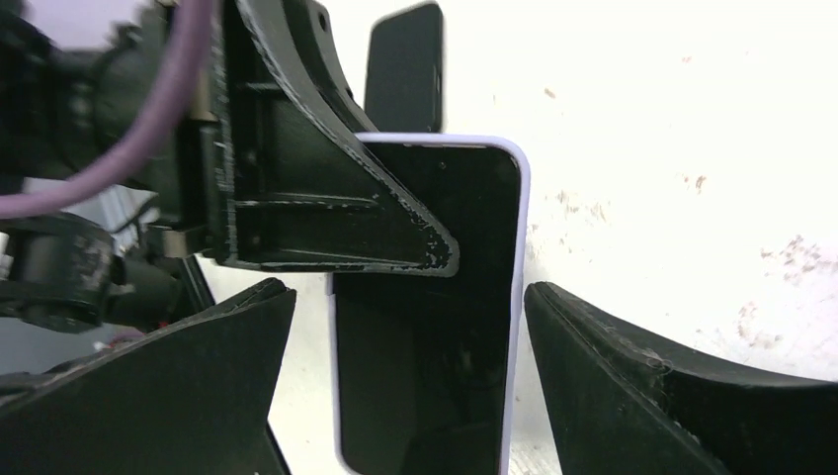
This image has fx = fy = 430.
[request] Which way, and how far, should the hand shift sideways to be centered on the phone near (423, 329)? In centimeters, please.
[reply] 0.6 centimetres right.
